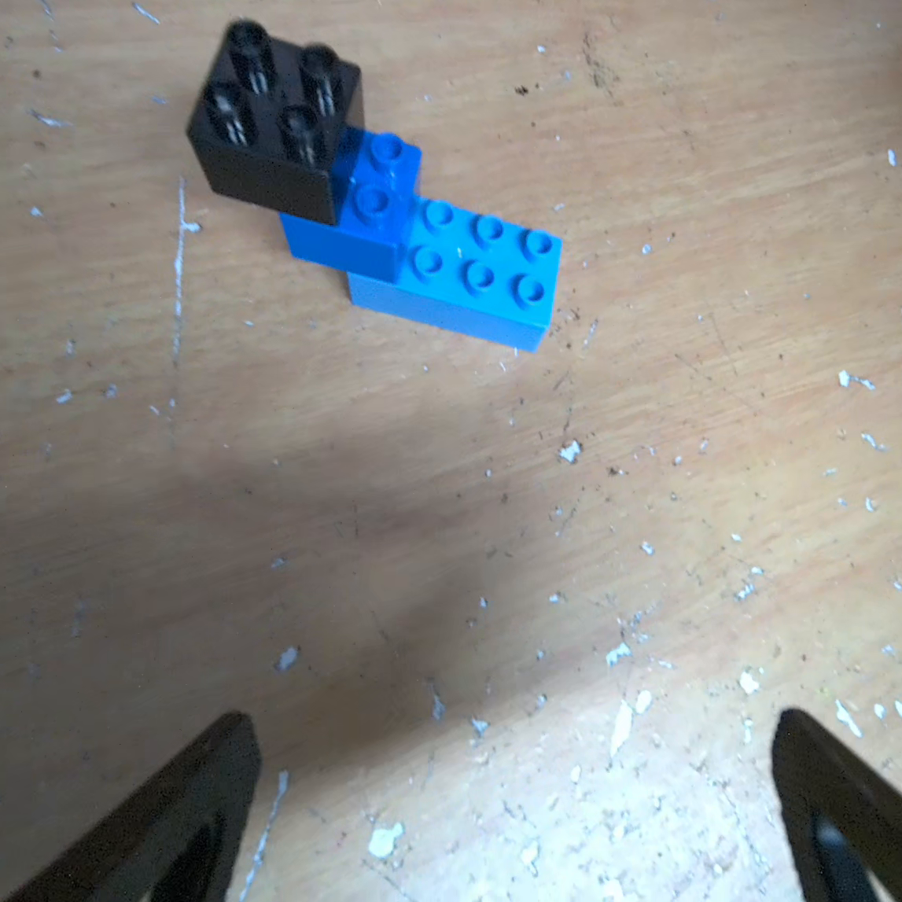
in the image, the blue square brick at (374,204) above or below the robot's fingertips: above
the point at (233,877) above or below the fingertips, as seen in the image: below
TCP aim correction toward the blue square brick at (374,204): 0.033 metres to the left, 0.076 metres up
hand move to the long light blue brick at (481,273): 0.006 metres to the left, 0.057 metres up, 0.102 metres forward
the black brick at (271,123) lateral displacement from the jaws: 0.052 metres to the left
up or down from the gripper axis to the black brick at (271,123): up
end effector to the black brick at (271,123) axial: 0.074 metres
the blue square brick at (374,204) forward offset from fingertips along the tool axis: 0.086 metres
